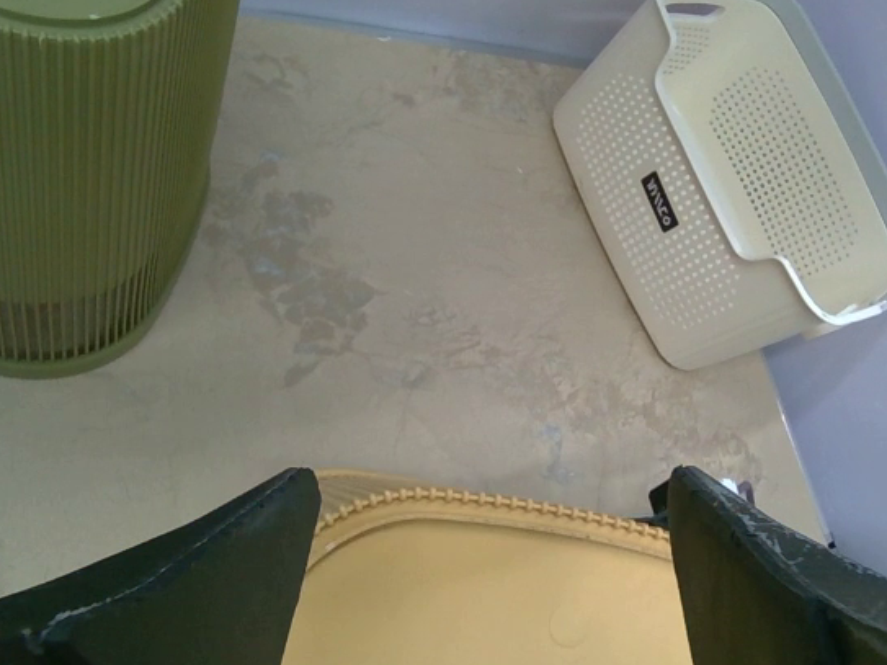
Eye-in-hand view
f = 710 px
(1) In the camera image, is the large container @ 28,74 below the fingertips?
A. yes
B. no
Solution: B
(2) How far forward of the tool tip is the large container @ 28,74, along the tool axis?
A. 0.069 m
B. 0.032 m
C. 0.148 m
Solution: C
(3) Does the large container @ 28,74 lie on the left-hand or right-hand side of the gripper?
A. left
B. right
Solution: A
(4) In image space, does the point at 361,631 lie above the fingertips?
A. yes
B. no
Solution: B
